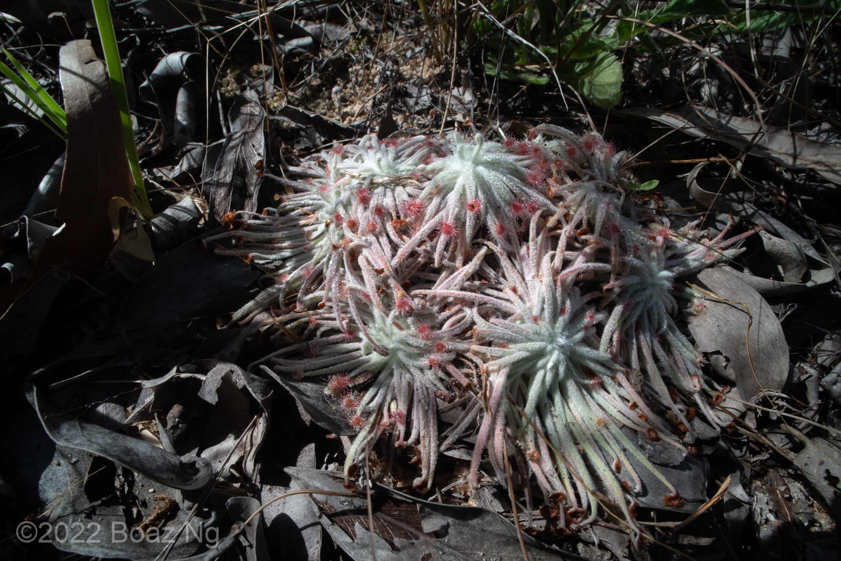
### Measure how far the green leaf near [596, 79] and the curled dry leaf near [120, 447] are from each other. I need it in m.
0.265 meters or so.

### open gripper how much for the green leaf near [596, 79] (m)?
0.026 meters

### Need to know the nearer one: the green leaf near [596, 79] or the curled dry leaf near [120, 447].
The curled dry leaf is closer.

